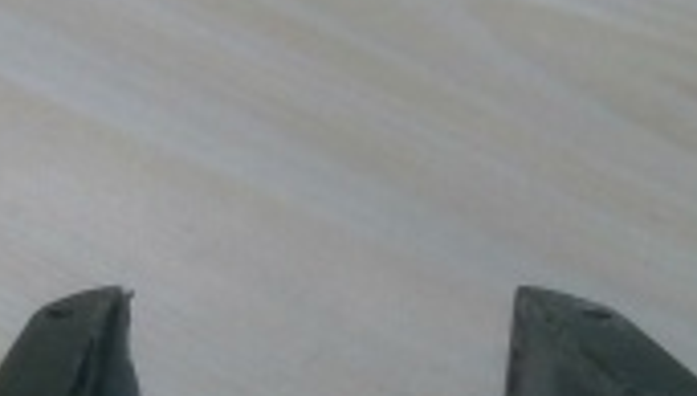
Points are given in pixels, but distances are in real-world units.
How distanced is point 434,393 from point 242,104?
0.252 ft

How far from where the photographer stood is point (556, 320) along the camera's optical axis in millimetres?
99

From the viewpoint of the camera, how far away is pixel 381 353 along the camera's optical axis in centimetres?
17.7

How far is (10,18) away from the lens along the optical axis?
21.0 cm

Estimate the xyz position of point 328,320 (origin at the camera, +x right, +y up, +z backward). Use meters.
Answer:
(-0.004, -0.025, -0.179)

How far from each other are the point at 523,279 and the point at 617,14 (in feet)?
0.225

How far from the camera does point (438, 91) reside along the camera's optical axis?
203 mm

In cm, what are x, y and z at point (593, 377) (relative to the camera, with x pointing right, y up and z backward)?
(2.3, -1.8, -8.8)

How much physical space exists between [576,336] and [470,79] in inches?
4.66

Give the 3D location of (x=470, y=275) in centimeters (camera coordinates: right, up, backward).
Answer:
(2.4, -1.6, -18.5)

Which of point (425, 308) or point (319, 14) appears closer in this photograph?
point (425, 308)

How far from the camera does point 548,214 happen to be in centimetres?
19.1

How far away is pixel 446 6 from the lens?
214 mm

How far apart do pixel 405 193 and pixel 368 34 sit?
0.134 ft

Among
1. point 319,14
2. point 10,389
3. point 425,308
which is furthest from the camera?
point 319,14

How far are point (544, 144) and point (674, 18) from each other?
44 millimetres

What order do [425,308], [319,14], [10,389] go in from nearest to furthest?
[10,389]
[425,308]
[319,14]

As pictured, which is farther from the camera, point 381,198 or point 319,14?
point 319,14

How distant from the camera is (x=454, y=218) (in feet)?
0.623

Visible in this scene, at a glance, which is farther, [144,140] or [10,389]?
[144,140]

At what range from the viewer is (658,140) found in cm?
20.0

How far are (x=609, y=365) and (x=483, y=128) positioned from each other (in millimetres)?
117

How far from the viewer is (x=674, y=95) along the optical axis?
204mm
